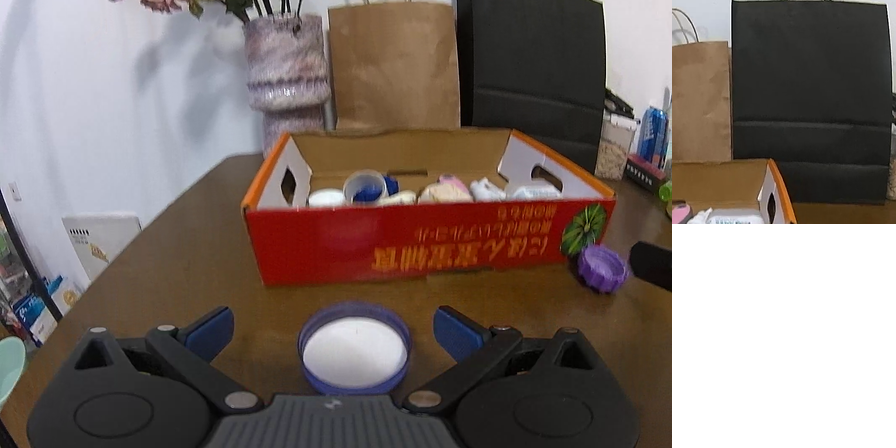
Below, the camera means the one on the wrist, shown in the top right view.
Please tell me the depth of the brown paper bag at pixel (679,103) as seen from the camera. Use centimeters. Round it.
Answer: 52 centimeters.
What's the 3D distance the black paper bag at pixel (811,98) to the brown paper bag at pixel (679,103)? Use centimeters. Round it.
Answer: The distance is about 23 centimeters.
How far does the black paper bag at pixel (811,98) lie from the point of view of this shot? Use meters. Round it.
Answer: About 0.48 meters.
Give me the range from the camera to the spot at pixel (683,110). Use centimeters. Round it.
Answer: Around 52 centimeters.
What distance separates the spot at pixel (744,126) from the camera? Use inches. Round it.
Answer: 19 inches from the camera.
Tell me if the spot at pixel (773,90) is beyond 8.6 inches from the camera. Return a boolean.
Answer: true
